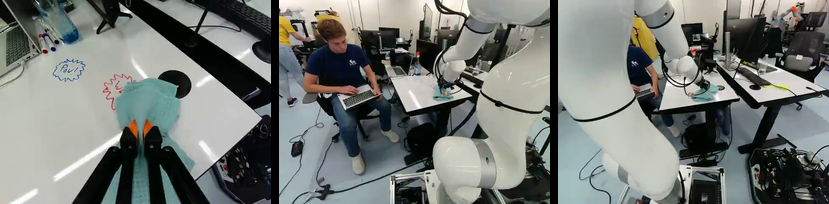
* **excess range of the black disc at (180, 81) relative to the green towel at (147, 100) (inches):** 2.2
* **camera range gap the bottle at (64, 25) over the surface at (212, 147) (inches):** 4.7
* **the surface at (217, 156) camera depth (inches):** 7.9
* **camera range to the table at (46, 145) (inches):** 9.5
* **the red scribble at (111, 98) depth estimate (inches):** 10.8
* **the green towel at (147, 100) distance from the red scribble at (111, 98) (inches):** 4.4
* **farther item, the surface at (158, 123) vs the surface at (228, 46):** surface at (228, 46)
